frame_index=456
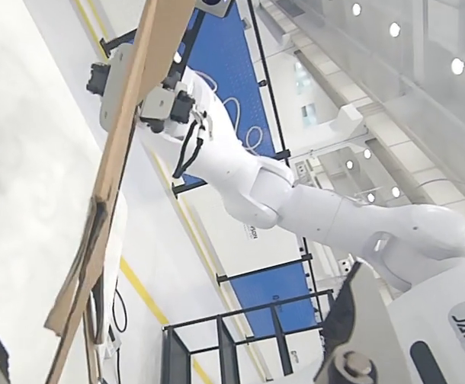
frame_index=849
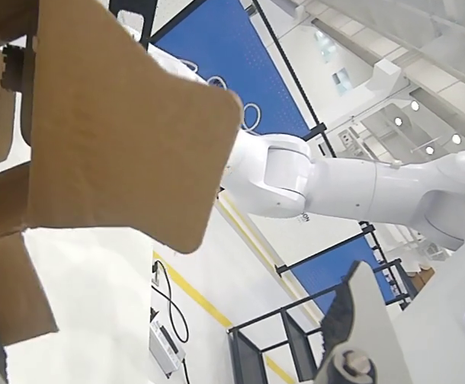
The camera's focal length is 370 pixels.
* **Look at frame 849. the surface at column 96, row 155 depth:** 0.08m
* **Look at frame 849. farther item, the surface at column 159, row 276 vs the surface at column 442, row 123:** the surface at column 442, row 123
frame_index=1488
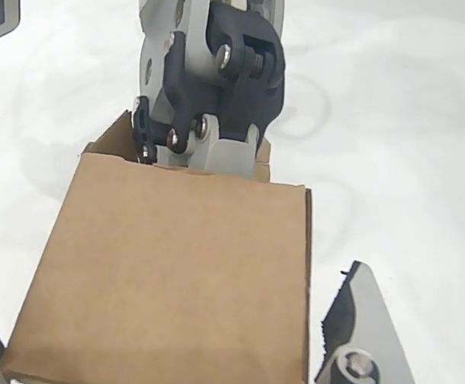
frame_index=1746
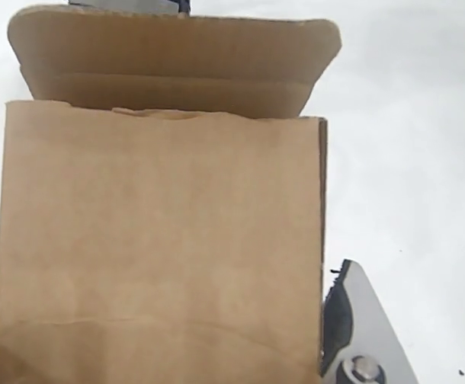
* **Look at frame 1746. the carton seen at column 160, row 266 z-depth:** 0.09m
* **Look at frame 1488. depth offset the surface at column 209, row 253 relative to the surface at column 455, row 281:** -0.11m
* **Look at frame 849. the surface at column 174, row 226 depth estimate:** 0.08m
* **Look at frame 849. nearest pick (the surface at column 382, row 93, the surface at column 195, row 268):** the surface at column 195, row 268
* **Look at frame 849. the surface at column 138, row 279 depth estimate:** 0.62m
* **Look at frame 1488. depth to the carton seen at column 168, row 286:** 0.10m
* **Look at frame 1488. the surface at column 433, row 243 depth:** 0.23m
